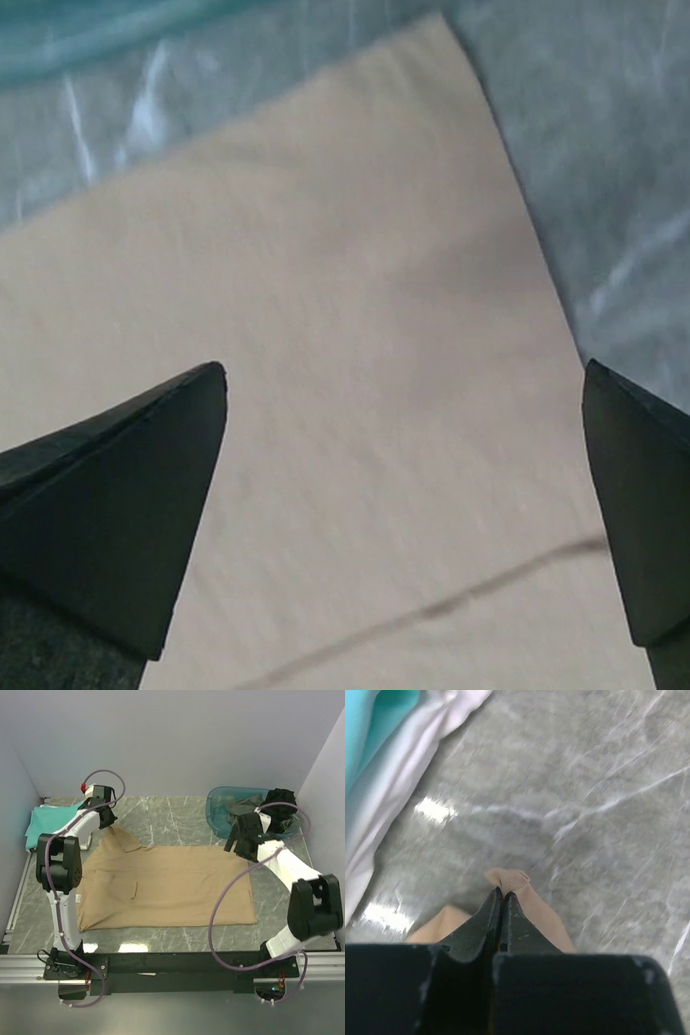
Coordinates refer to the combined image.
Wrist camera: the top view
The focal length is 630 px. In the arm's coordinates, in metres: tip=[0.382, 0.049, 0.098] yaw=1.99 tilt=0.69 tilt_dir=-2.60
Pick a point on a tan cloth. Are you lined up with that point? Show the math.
Tan cloth: pixel (299, 322)
Going straight down, the gripper lands at: (434, 307)
Error right in the image ≈ -0.051 m
Error up in the image ≈ -0.007 m
Image right, in the arm's axes = (cos(yaw), sin(yaw)) = (cos(1.99), sin(1.99)) = (-0.407, 0.913)
Image up, in the arm's axes = (-sin(yaw), cos(yaw)) = (-0.913, -0.407)
Move = error right × image right + error up × image up = -0.051 × (-0.407, 0.913) + (-0.007) × (-0.913, -0.407) = (0.027, -0.044) m
Goal = tip + move = (0.382, 0.049) + (0.027, -0.044) = (0.409, 0.005) m
Length of the move = √(0.027² + (-0.044)²) = 0.052 m
Lined up (within 0.02 m)? 0.052 ≥ 0.02, so no
